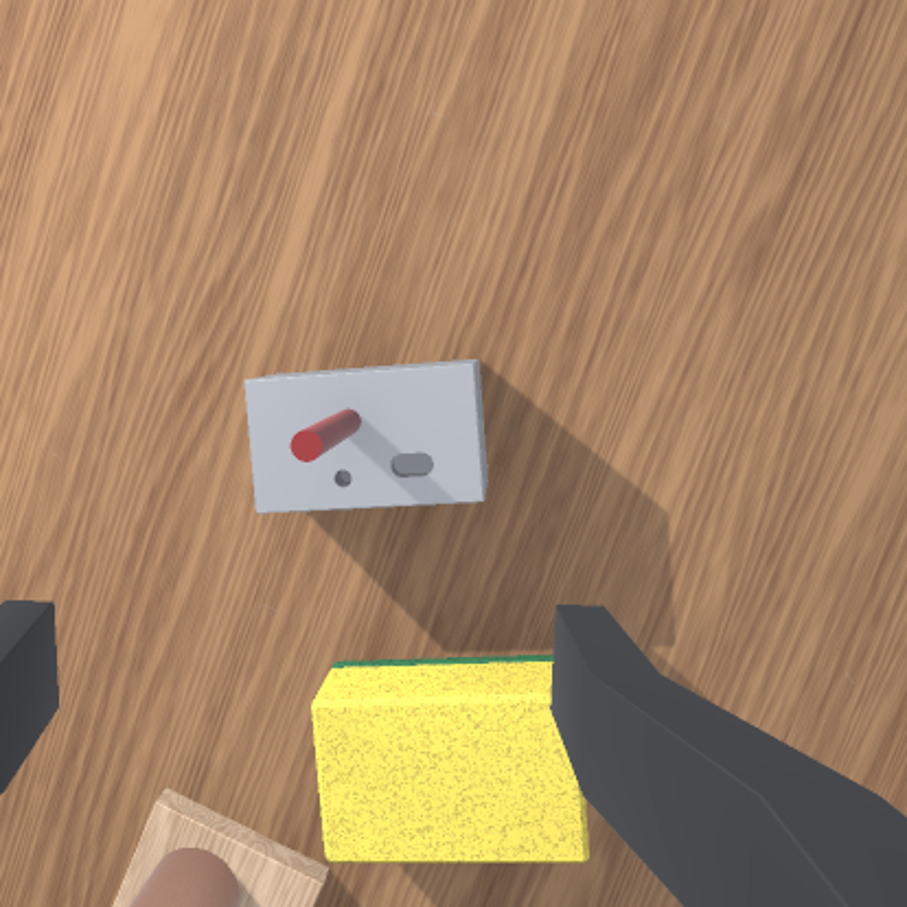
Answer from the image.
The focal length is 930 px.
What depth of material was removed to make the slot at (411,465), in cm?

About 0.7 centimetres.

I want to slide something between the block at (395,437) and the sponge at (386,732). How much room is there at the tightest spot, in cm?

About 6.5 centimetres.

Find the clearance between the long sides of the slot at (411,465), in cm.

About 0.8 centimetres.

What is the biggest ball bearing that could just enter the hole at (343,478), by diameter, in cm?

About 0.6 centimetres.

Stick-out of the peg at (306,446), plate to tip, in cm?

About 6.2 centimetres.

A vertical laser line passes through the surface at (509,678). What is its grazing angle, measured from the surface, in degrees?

About 0 deg.

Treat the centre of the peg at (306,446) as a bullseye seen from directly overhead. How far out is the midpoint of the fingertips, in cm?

About 3.0 centimetres.

